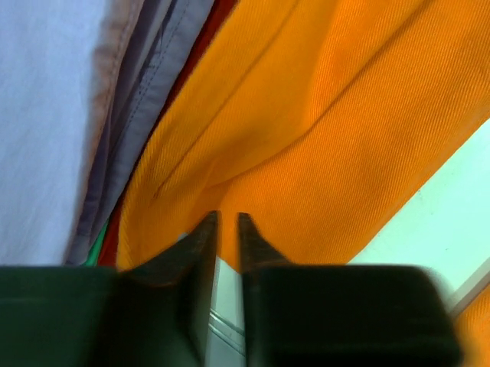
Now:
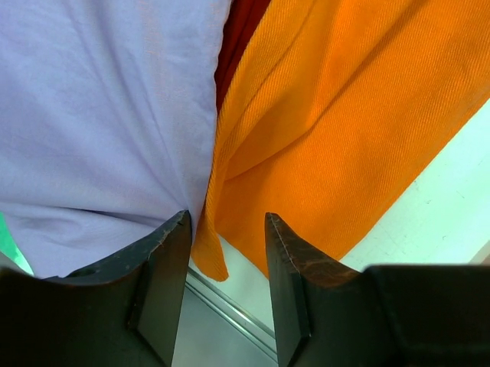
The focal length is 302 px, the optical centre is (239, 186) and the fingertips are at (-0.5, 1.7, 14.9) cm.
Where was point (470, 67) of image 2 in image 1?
[488, 70]
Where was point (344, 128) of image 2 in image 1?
[344, 132]
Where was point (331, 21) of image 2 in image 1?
[336, 10]
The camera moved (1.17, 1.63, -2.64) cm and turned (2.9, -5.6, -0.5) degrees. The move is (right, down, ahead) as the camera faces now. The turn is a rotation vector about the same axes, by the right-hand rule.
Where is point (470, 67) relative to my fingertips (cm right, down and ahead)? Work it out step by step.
In image 1: (488, 70)
Lens distortion: small
Without the rotation = (488, 70) rotated by (-2.9, 5.6, 0.5) degrees = (538, 80)
Disparity in x = 538 - 470 = 68 px
Pixels from centre = 538 - 239 = 299 px
Depth = (focal length * move right - pixels from centre * move ahead) / disparity = (302 * 1.17 - 299 * (-2.64)) / 68 = (353.34 - (-789.36)) / 68 = 1142.7 / 68 = 16.8 cm
Right of the camera: about 13.1 cm
Down from the camera: about -6.7 cm
From the fingertips = (right, down, depth) - fingertips = (13.1, -6.7, 16.8) - (-0.5, 1.7, 14.9) = (13.6, -8.4, 1.9) cm
Is that point where the fingertips would close? no
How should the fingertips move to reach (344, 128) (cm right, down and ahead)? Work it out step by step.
In image 1: (344, 132)
Lens distortion: small
Without the rotation = (344, 132) rotated by (-2.9, 5.6, 0.5) degrees = (378, 147)
Disparity in x = 378 - 344 = 34 px
Pixels from centre = 378 - 239 = 139 px
Depth = (focal length * move right - pixels from centre * move ahead) / disparity = (302 * 1.17 - 139 * (-2.64)) / 34 = (353.34 - (-366.96)) / 34 = 720.3 / 34 = 21.2 cm
Right of the camera = (x - centre x) * depth / focal length = (344 - 239) * 21.2 / 302 = 7.4 cm
Down from the camera = (y - centre y) * depth / focal length = (128 - 186) * 21.2 / 302 = -4.1 cm
From the fingertips = (right, down, depth) - fingertips = (7.4, -4.1, 21.2) - (-0.5, 1.7, 14.9) = (7.9, -5.8, 6.3) cm
Is that point where the fingertips would close? no
